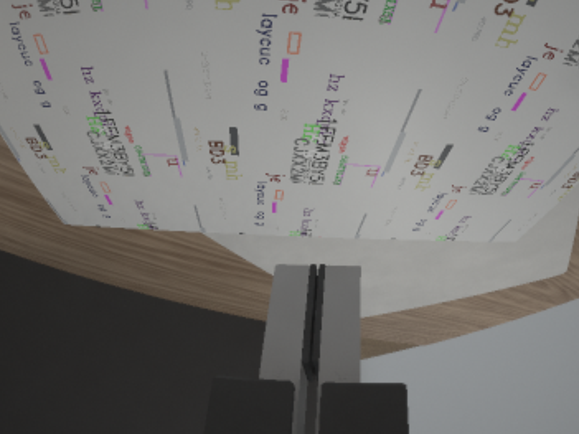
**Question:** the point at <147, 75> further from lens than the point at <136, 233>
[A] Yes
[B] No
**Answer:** B

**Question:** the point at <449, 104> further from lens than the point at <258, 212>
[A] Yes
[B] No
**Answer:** B

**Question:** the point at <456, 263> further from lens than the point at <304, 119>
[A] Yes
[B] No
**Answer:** A

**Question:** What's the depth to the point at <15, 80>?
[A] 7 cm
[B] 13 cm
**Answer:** B

